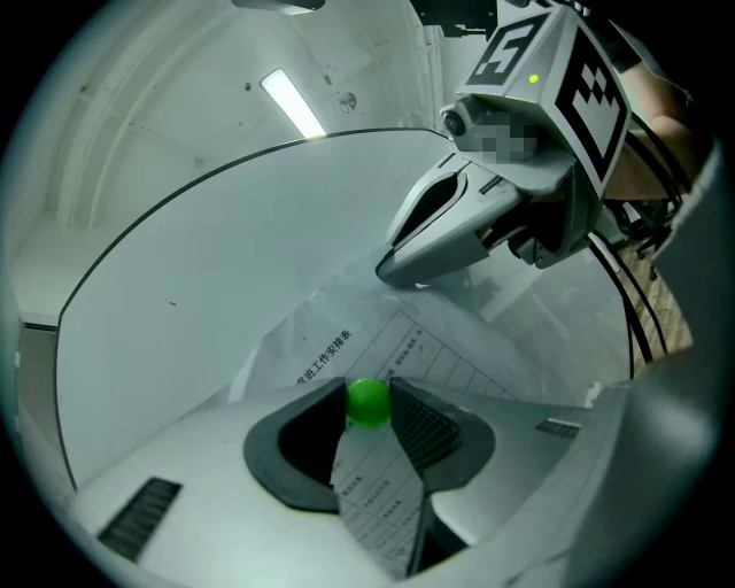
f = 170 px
I'd like the distance from the camera to the tape measure seen at column 374, row 360. I need it in millimeters. Reply in plain English.
Answer:
There isn't a tape measure in this view.
How far off is the point at column 479, row 192 from whoever took this picture, in millimeters? Reply in plain English.
Answer:
Roughly 76 mm from the viewpoint.
From where the camera is, is the point at column 361, row 250 the more distant one compared to the paper seen at column 346, row 343? Reply YES or NO.
Answer:
YES
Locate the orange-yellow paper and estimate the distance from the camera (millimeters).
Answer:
I can't find the orange-yellow paper in this picture.
